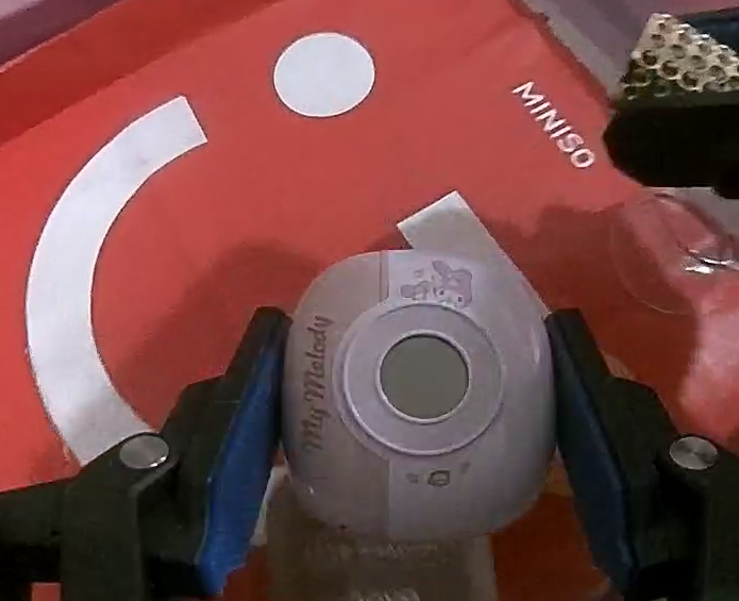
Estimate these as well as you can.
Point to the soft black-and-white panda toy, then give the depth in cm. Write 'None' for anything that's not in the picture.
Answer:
None
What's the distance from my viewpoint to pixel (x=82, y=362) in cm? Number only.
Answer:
16.7
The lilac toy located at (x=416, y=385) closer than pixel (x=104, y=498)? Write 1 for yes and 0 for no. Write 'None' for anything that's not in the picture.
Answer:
0
